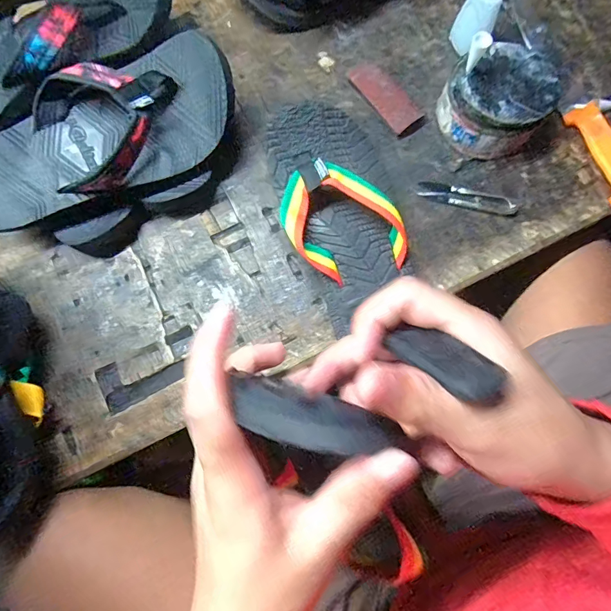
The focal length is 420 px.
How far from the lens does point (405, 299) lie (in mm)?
196

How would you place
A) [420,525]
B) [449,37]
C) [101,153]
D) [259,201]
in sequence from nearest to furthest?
1. [420,525]
2. [101,153]
3. [259,201]
4. [449,37]

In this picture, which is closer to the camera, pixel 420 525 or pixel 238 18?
pixel 420 525

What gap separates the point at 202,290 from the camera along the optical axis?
1.400 feet

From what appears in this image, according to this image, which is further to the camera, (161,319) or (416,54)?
(416,54)

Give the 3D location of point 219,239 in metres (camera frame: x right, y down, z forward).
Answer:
(-0.091, -0.070, 0.442)

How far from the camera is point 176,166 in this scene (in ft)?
1.360

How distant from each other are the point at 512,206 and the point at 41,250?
0.490 meters

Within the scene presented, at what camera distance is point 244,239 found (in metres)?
0.440

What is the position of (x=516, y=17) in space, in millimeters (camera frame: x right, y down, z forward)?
(249, -339, 500)

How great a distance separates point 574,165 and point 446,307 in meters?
0.382

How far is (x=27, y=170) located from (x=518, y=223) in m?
0.487

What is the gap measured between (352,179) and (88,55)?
0.277m

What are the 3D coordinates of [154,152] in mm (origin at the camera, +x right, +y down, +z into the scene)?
(-146, -148, 406)

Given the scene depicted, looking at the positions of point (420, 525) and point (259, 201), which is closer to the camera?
point (420, 525)

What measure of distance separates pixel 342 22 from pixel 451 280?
0.334 m

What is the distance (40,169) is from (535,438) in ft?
1.449

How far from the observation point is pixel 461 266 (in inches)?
16.96

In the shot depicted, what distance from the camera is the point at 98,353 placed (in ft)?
1.319

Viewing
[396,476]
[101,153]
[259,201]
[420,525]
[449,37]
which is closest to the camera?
[396,476]

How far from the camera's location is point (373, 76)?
47.5 centimetres

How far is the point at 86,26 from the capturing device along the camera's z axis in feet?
1.297

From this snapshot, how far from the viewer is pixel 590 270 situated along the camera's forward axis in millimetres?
460
